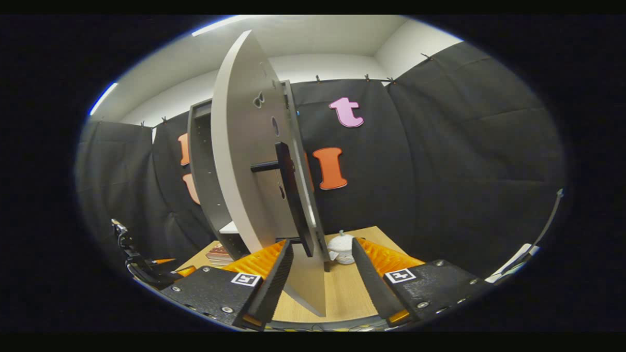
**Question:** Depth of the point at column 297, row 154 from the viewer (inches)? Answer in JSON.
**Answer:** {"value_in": 20.3}

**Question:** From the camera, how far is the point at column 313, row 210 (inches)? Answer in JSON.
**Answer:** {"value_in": 20.9}

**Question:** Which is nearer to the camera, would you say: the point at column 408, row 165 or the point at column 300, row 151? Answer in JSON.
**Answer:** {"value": "point at column 300, row 151"}

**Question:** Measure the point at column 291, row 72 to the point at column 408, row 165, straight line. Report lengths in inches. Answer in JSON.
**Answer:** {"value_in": 67.8}

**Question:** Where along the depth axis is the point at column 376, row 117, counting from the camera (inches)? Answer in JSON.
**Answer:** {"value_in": 43.3}

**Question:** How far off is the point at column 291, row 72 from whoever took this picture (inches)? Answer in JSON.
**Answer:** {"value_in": 62.5}

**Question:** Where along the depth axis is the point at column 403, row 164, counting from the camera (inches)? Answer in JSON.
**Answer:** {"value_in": 43.2}

